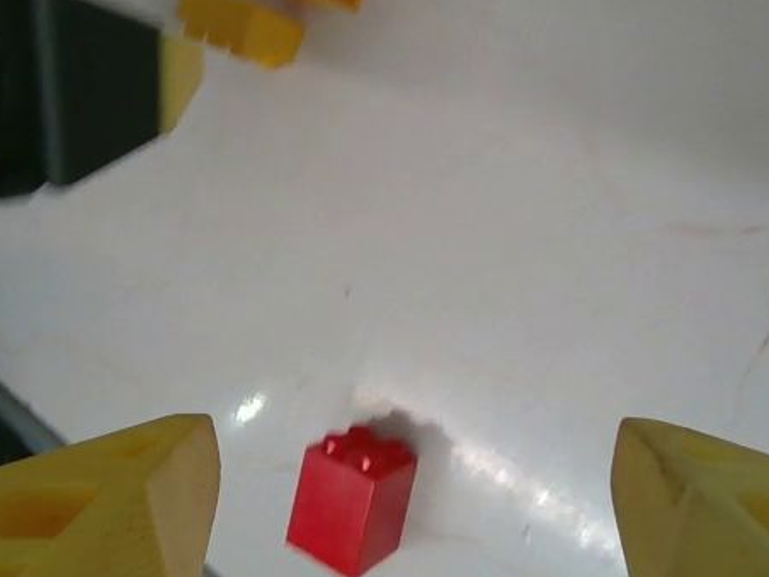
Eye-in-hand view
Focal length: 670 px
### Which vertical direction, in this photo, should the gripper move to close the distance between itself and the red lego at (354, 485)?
down

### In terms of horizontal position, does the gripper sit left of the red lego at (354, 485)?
no

